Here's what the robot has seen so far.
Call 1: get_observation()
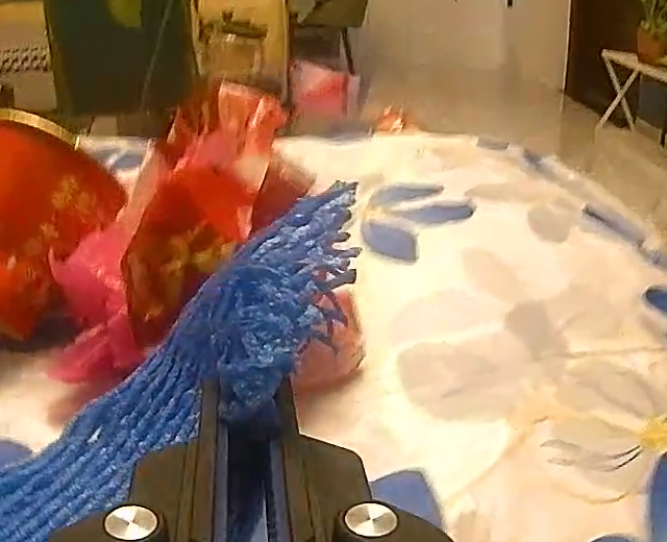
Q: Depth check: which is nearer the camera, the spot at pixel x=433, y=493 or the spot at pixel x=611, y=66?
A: the spot at pixel x=433, y=493
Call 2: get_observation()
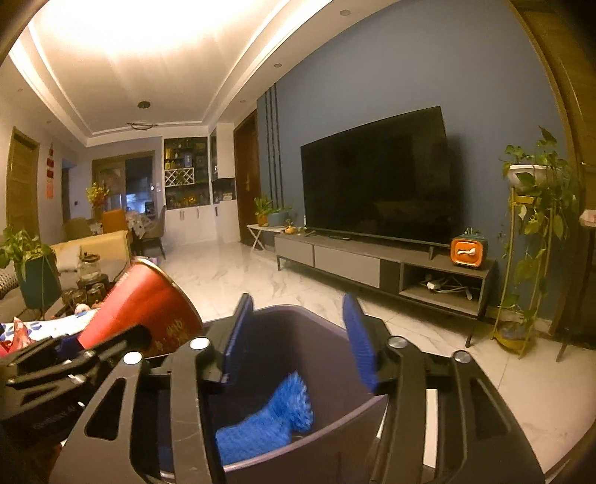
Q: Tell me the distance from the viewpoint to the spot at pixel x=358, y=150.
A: 1555 millimeters
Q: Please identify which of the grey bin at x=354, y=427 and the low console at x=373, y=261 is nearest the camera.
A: the grey bin
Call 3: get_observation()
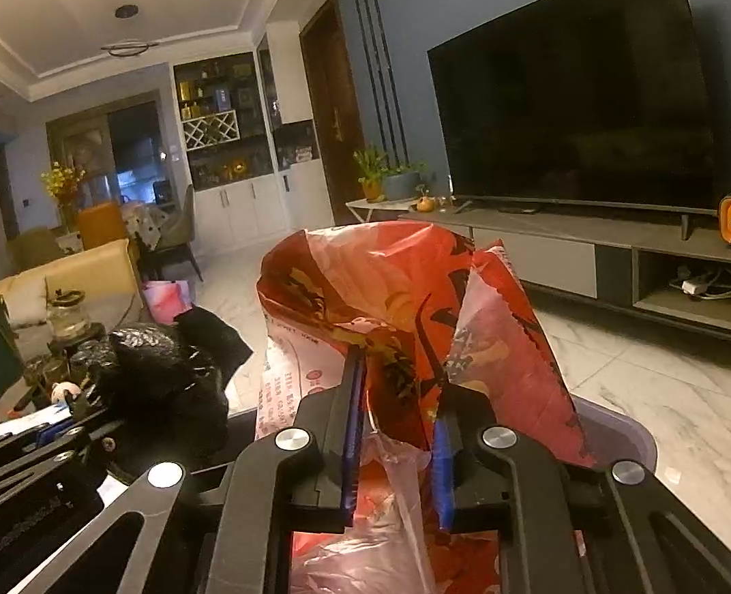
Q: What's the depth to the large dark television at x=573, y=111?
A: 1314 millimeters
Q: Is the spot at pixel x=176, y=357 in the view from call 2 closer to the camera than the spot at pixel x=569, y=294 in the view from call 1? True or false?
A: true
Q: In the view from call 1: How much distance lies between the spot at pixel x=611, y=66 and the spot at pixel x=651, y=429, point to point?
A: 3323 millimeters
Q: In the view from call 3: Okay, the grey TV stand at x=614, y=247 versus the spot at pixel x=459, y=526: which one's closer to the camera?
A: the spot at pixel x=459, y=526
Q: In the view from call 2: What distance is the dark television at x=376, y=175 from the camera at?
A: 1479 millimeters
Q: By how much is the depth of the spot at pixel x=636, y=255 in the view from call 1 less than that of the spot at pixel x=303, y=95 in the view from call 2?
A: 1830 millimeters
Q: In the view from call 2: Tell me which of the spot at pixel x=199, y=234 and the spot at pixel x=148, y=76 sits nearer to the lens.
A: the spot at pixel x=148, y=76
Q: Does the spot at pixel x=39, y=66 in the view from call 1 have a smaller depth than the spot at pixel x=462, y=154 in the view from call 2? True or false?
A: false
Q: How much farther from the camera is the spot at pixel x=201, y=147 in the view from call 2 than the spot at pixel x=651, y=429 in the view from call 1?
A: 4167 millimeters
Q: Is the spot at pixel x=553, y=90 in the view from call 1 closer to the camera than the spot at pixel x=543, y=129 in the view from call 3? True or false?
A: false
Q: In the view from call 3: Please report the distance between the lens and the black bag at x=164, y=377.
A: 139 millimeters
